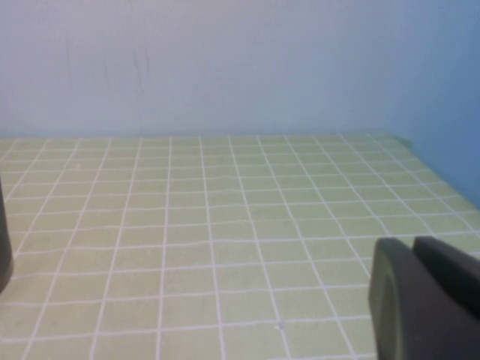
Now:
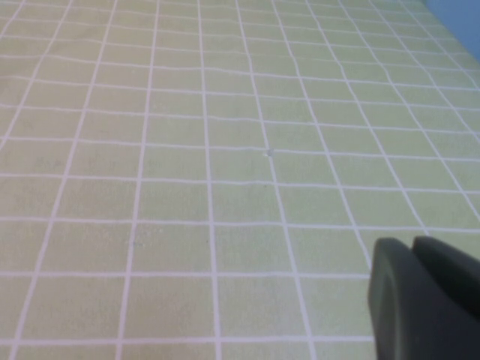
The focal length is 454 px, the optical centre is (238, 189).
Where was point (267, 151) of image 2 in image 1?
[279, 324]
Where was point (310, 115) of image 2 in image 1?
[316, 279]
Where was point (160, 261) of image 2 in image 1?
out of view
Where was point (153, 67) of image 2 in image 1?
[166, 246]
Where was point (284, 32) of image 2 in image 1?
[283, 195]
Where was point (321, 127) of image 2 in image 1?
[328, 290]
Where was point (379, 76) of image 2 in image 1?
[377, 229]
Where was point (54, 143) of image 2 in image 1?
[76, 341]
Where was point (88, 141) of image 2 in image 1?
[107, 334]
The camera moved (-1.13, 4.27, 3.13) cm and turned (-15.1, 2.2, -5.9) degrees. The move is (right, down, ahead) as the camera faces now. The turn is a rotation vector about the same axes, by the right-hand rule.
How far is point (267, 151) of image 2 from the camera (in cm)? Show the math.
Match in image 1: (279, 324)
Lens distortion: small
Corrected for the turn = (279, 324) rotated by (15.1, -2.2, 5.9) degrees = (253, 203)
Parallax in y = 203 - 151 = 52 px
Pixels from centre = 203 - 189 = 14 px
Depth = (focal length · move down - pixels from centre · move ahead) / parallax = (454 · 4.27 - 14 · 3.13) / 52 = (1938.58 - 43.82) / 52 = 1894.76 / 52 = 36.4 cm
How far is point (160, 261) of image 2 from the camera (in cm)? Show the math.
Match in image 1: out of view, so can't triangulate
Estimated depth ≈ 27.9 cm
